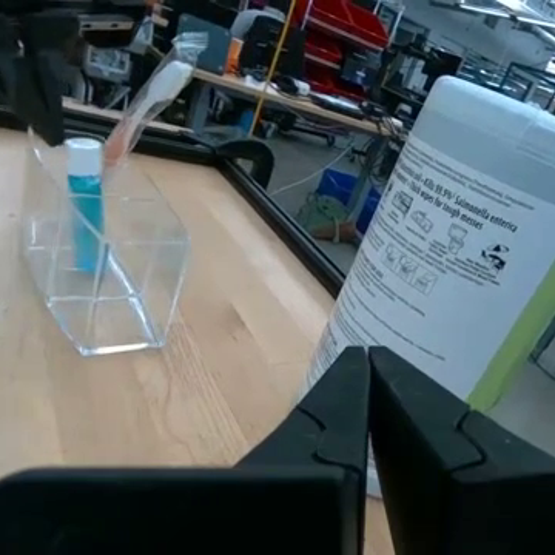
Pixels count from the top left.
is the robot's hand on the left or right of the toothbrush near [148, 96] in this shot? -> Right.
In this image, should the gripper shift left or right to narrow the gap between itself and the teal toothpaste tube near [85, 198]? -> Left.
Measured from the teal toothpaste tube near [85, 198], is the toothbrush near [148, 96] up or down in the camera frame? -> Up.
